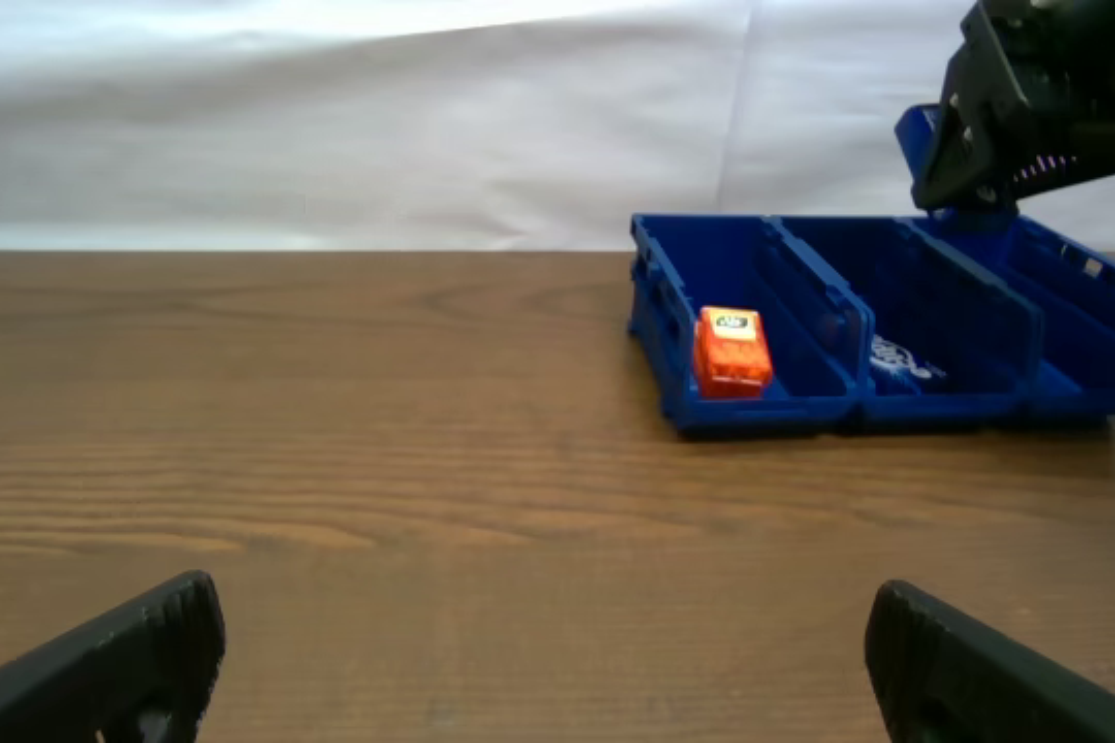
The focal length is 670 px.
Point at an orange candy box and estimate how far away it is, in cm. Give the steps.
Position in the image: (731, 349)
Edge pixels: (694, 352), (769, 352)
Apparent size = 769 - 694 = 75 px
Physical size ≈ 4.2 cm
Distance from the camera = focal length · physical size / apparent size = 670 · 4.2 / 75 = 37.5 cm
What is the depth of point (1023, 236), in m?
0.47
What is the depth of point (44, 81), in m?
0.51
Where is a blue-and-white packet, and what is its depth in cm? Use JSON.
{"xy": [901, 362], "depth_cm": 42.1}
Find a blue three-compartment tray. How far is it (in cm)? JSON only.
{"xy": [665, 329], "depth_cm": 40.3}
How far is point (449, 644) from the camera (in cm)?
27.3
